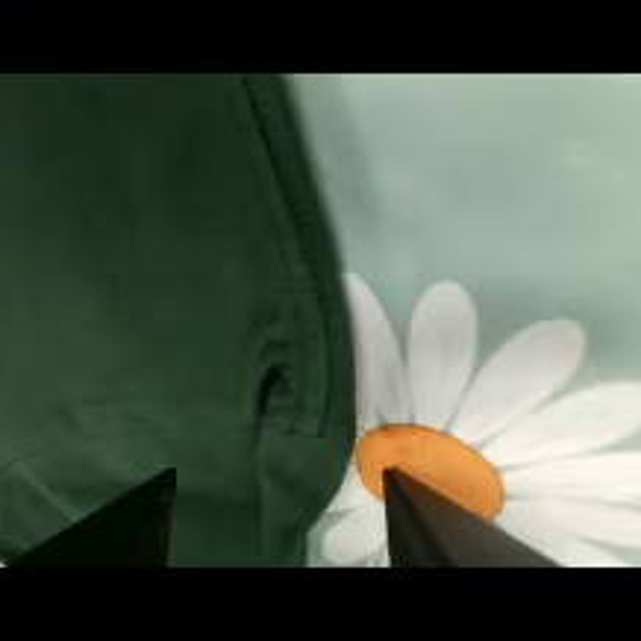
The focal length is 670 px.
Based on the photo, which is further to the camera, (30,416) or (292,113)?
(30,416)

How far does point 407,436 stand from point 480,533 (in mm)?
46

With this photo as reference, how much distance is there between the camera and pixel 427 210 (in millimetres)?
149

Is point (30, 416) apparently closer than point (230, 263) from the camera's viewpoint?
No

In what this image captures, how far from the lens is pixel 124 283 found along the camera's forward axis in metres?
0.201

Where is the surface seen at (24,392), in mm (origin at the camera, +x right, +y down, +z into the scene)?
(-113, 28, 251)

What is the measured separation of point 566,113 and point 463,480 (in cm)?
10.6

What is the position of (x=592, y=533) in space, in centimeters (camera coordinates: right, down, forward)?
(7.5, 5.9, 18.8)

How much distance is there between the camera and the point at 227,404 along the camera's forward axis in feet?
0.708

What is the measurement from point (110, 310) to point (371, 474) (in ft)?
0.318

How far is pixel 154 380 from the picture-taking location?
0.729 feet

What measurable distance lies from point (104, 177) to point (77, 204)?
16mm

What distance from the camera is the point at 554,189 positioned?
13.7cm

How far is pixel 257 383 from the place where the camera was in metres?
0.204

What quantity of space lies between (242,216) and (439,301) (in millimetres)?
53

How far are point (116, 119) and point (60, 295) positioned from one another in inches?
2.93

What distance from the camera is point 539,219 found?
5.59 inches

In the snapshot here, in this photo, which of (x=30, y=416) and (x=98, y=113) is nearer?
(x=98, y=113)

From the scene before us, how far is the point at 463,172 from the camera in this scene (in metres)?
0.142

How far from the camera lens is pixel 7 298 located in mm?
226

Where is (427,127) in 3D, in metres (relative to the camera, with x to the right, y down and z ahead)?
(0.021, -0.038, 0.139)
